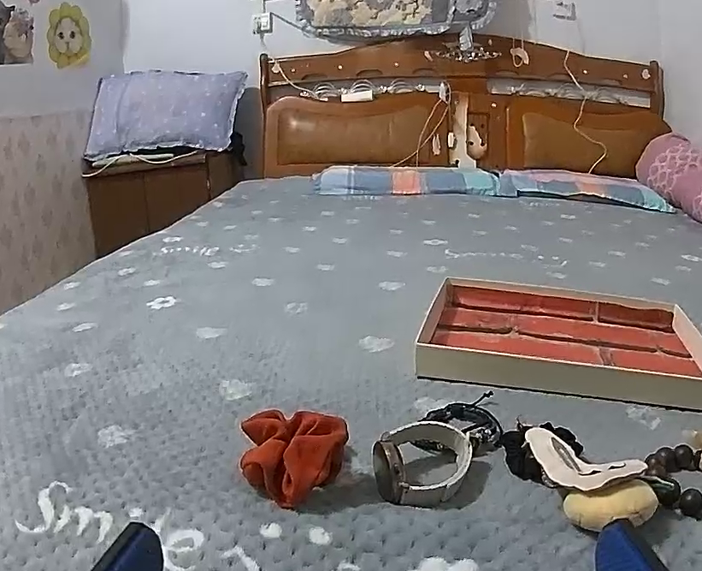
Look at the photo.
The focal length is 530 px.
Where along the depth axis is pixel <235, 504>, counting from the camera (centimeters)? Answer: 32.1
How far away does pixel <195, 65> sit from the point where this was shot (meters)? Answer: 2.284
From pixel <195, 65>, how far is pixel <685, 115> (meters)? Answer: 2.172
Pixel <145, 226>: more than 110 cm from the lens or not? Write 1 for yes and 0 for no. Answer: 1
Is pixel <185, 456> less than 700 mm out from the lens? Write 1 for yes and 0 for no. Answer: 1
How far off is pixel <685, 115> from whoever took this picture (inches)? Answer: 72.2
